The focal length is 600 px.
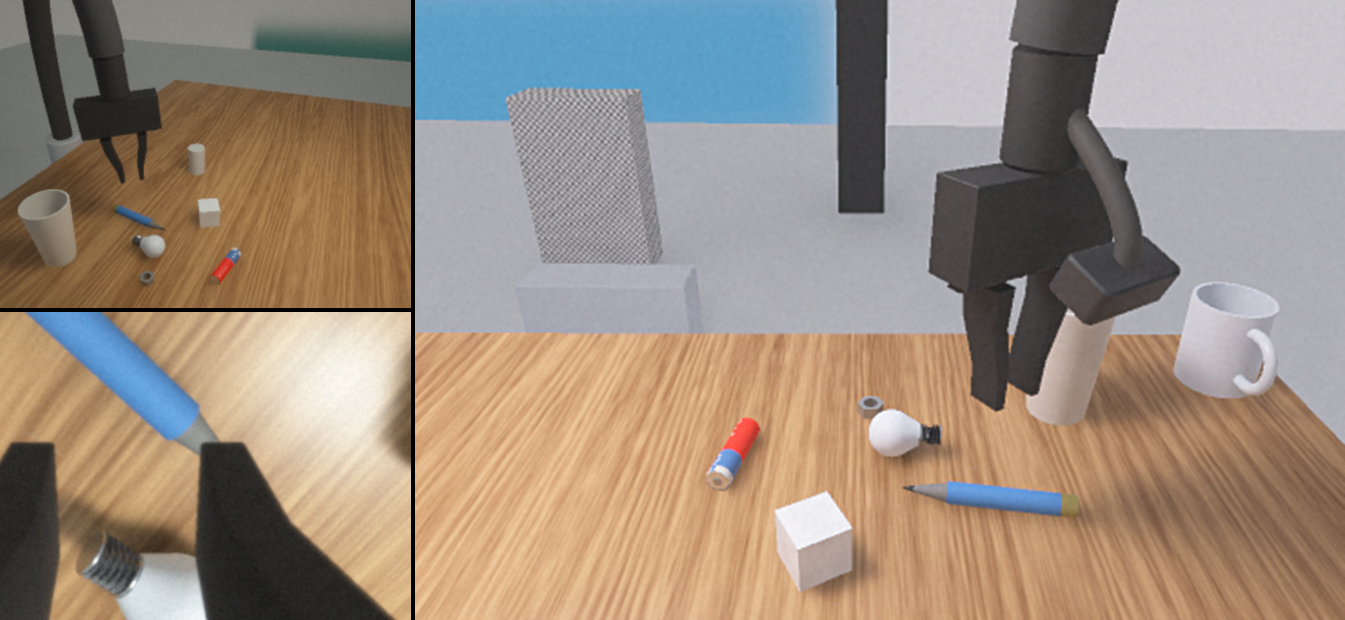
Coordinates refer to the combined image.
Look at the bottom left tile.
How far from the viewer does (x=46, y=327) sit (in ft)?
0.556

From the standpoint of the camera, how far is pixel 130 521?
22.0 cm

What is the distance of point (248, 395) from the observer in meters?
0.205

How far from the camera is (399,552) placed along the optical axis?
24.6 centimetres

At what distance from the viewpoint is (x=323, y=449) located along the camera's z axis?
219 mm

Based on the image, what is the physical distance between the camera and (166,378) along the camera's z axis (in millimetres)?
186

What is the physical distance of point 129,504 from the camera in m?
0.217

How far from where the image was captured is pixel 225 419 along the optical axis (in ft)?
0.681
